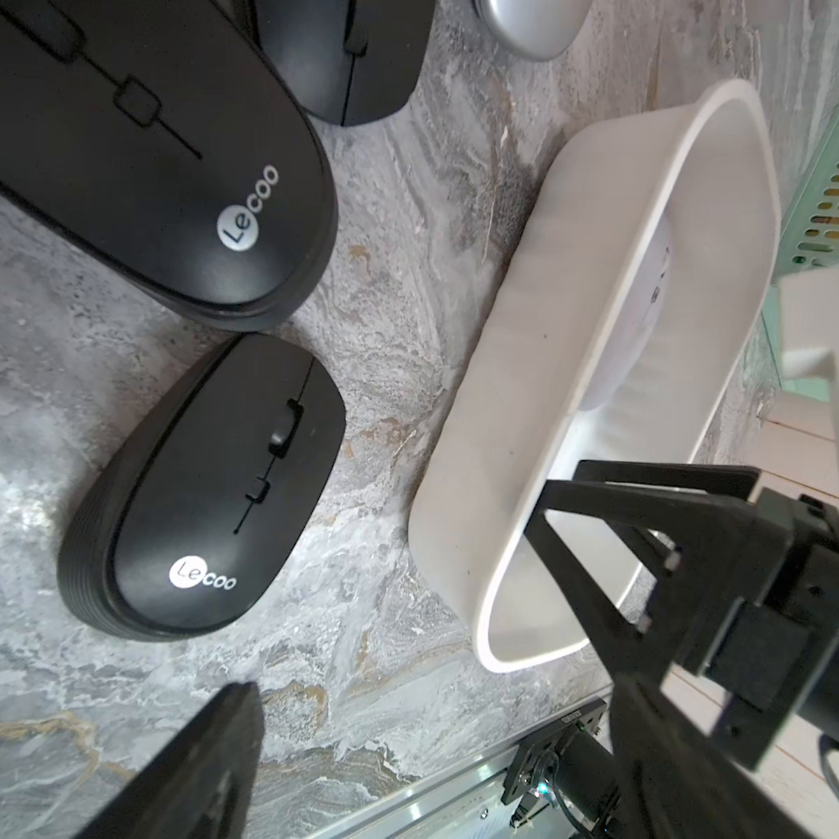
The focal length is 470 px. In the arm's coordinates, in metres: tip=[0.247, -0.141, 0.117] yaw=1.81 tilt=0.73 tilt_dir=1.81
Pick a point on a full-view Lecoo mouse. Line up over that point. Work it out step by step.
Full-view Lecoo mouse: pixel (189, 522)
Spot straight below the gripper: (272, 518)
Gap right in the picture: about -0.022 m
Gap up in the picture: about 0.010 m
Picture right, in the arm's axes = (cos(yaw), sin(yaw)) = (cos(1.81), sin(1.81)) = (-0.237, 0.972)
Picture up, in the arm's axes = (-sin(yaw), cos(yaw)) = (-0.972, -0.237)
Move = gap right * picture right + gap up * picture up = -0.022 * (-0.237, 0.972) + 0.010 * (-0.972, -0.237) = (-0.005, -0.024) m
Goal = tip + move = (0.247, -0.141) + (-0.005, -0.024) = (0.242, -0.165) m
Length of the move = sqrt((-0.005)^2 + (-0.024)^2) = 0.025 m
Lined up before the move (within 0.02 m)? 0.025 >= 0.02, so no
